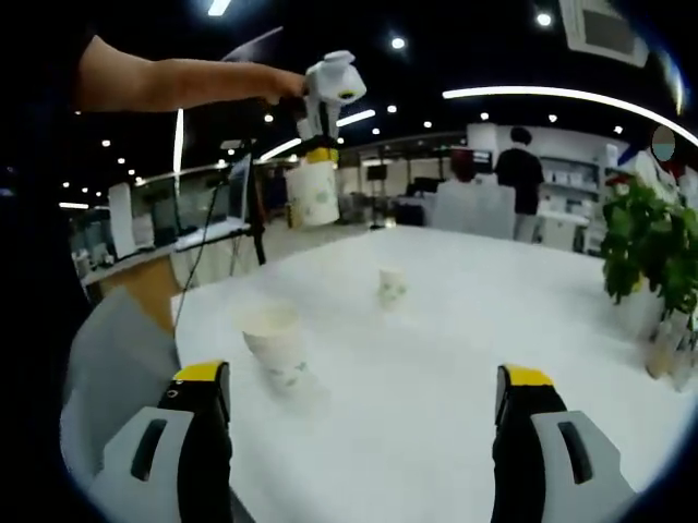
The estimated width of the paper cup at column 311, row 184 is 65 mm.
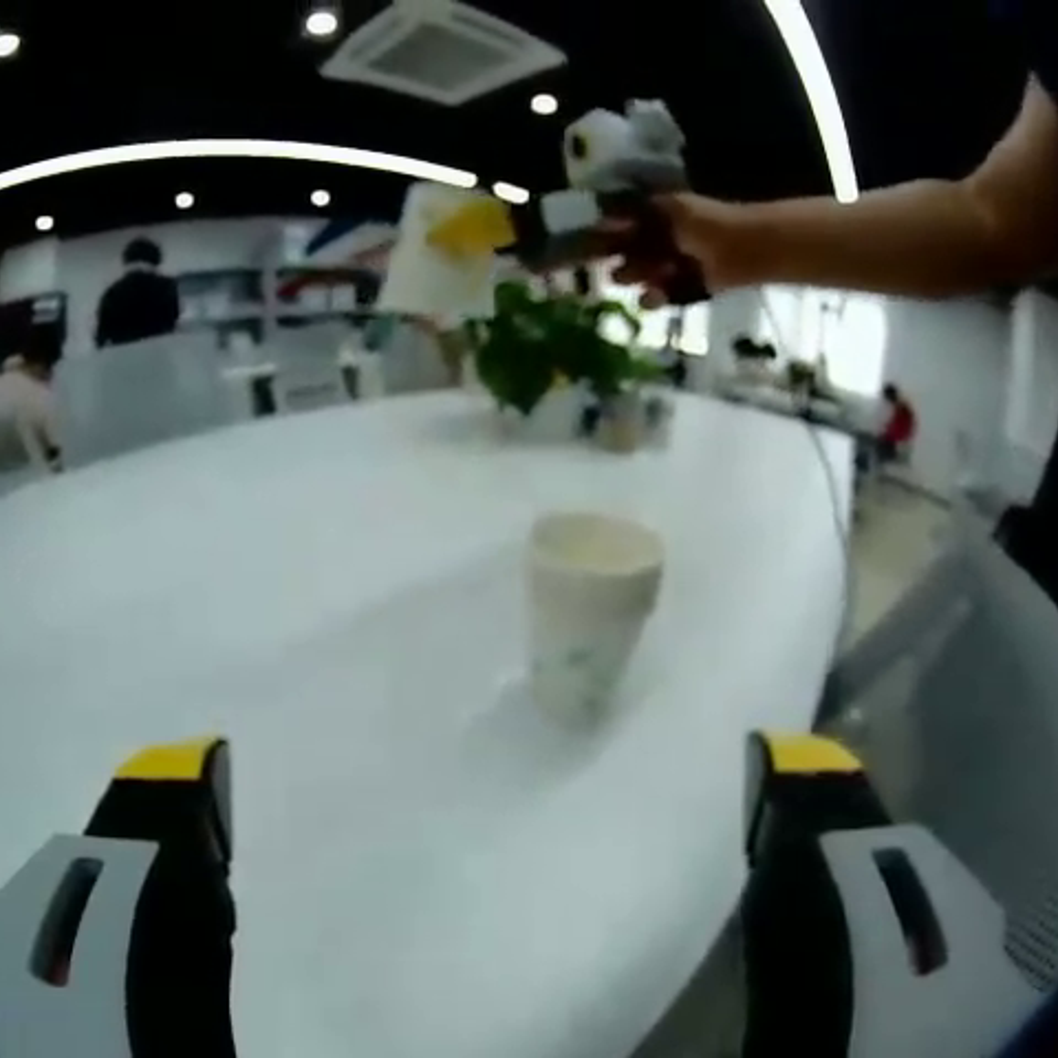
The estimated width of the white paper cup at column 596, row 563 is 58 mm.
